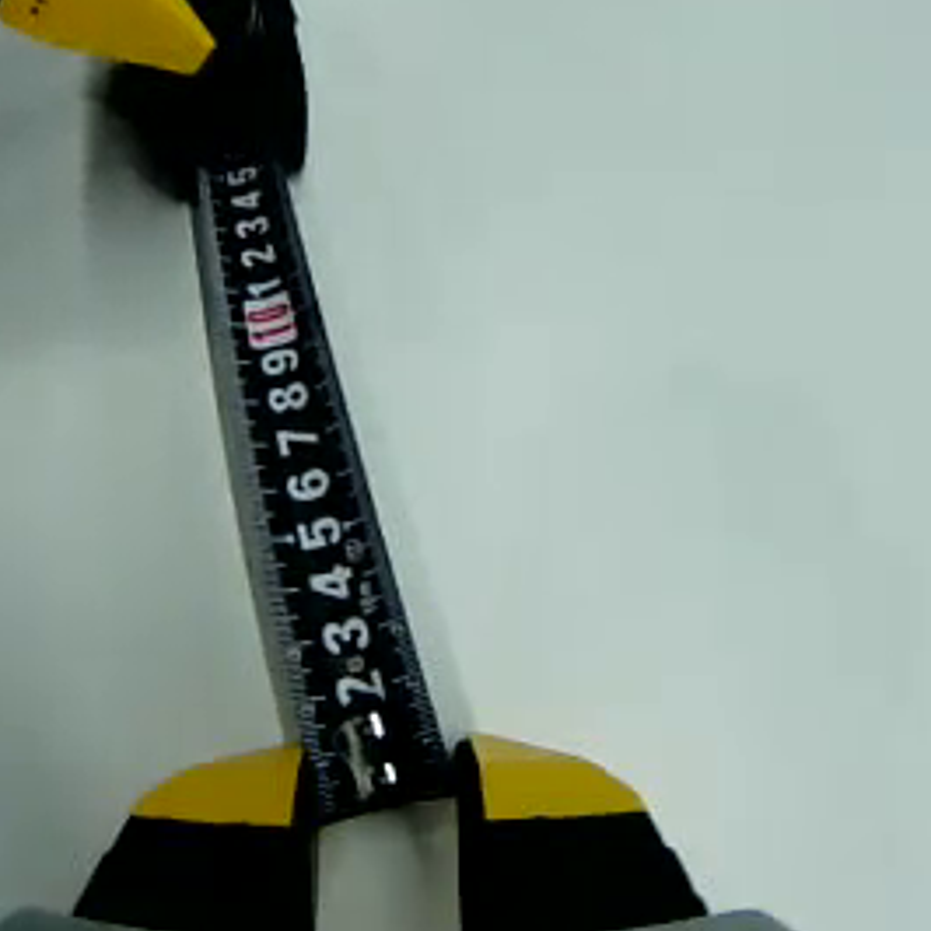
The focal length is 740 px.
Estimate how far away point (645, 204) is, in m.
0.193
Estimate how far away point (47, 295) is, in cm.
18.4
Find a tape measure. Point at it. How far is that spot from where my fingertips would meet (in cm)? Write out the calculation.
Where the fingertips would meet: at (416, 735), depth ≈ 12.5 cm
Tape measure: at (337, 635), depth ≈ 12.3 cm
Ahead = object depth - fingertip depth = 12.3 - 12.5 = -0.2 cm
Right of the fingertips ≈ -1.4 cm
Down from the fingertips ≈ -2.1 cm
Straight-line distance = √(ahead² + right² + down²) = √((-0.2)² + (-1.4)² + (-2.1)²) = 2.5 cm
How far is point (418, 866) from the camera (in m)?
0.115
